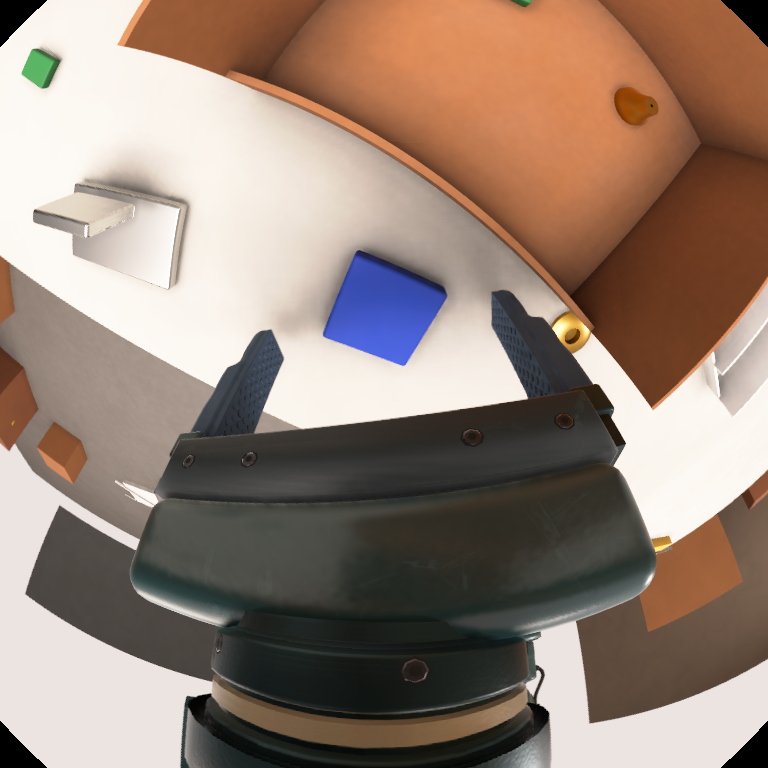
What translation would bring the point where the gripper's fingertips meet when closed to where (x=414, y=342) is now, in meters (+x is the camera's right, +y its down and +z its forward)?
(0.018, 0.007, 0.014)

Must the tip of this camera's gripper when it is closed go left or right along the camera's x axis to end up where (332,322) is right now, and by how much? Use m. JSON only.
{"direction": "left", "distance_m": 0.025}

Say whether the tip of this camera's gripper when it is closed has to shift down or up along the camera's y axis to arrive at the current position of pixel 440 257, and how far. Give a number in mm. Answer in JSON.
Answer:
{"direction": "up", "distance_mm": 34}

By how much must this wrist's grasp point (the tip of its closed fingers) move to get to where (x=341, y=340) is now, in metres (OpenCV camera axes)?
(-0.021, 0.006, 0.013)

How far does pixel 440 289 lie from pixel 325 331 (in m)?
0.064

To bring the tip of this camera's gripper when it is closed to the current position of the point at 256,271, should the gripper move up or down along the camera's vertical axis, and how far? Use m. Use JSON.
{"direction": "up", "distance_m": 0.031}

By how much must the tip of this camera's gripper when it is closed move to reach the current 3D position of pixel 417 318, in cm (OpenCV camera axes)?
(1.9, -0.4, 0.4)

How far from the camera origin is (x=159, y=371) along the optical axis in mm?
1182

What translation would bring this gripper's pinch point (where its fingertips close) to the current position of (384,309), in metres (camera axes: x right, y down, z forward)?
(0.002, -0.008, 0.001)

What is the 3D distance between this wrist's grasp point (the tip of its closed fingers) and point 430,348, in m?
0.043

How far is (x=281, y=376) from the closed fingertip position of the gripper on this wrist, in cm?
8.3

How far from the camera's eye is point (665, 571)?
1664mm

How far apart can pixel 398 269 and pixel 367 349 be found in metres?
0.047

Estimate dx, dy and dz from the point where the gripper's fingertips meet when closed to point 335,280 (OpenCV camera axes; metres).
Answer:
(-0.024, -0.025, 0.003)

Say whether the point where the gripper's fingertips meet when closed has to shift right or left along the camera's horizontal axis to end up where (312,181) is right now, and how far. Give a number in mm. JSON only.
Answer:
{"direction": "left", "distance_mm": 31}

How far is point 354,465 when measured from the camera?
0.198 ft

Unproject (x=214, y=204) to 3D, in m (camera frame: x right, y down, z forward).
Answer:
(-0.086, -0.091, 0.122)

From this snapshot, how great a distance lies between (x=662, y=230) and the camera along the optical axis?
0.323 ft

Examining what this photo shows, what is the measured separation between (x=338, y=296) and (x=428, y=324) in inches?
1.90

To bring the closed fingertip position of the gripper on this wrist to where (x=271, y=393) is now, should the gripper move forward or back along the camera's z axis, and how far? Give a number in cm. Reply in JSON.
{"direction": "forward", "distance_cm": 5.5}
